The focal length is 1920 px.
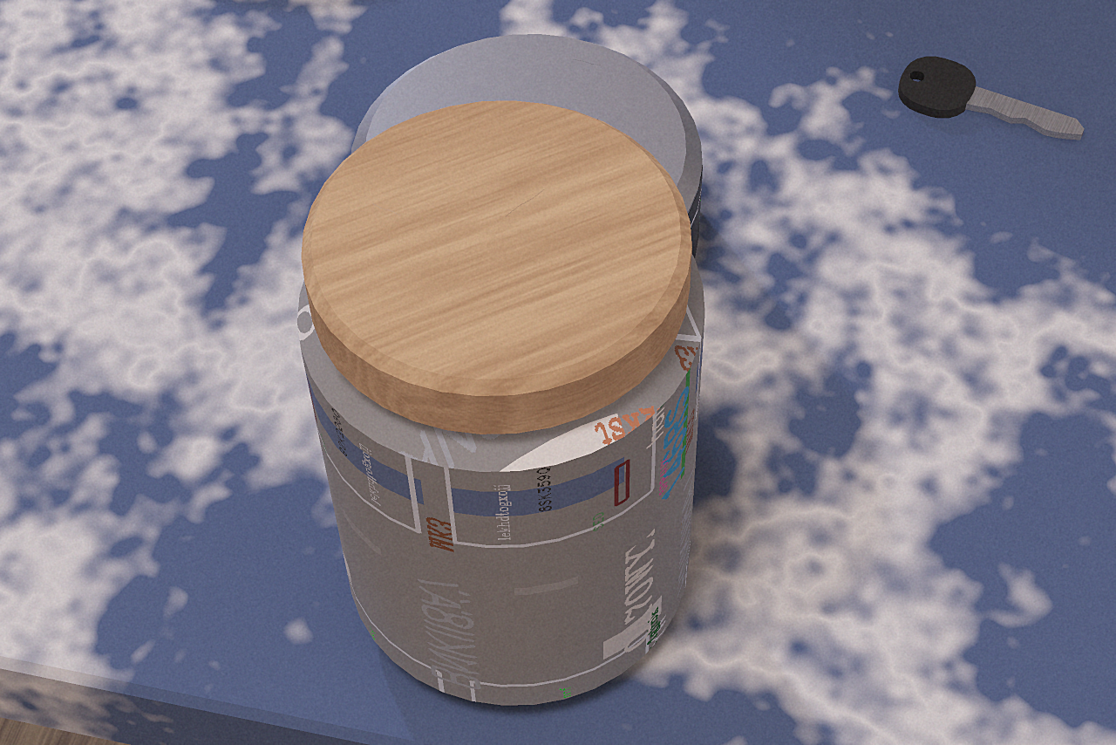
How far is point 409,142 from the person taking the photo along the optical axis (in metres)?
0.352

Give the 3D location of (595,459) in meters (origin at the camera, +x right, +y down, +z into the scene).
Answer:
(0.007, 0.015, 0.336)

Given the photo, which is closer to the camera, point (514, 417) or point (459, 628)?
point (514, 417)

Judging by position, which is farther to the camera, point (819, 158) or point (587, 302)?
point (819, 158)

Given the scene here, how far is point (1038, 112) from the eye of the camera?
1.663 ft

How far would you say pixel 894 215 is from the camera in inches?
19.27

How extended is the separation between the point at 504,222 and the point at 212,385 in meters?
0.145

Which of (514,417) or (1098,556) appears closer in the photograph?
(514,417)

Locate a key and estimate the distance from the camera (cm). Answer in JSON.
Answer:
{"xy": [961, 93], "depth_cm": 51.1}

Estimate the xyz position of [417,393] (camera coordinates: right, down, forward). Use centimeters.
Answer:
(-2.4, 0.4, 32.3)

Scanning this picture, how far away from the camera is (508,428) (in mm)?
327

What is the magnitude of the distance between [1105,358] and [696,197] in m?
0.106

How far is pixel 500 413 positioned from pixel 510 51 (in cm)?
17.7

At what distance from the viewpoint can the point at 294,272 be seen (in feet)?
1.581

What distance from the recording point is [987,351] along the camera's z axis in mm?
462

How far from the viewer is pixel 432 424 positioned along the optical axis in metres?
0.329

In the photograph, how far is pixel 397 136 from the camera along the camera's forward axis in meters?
0.353
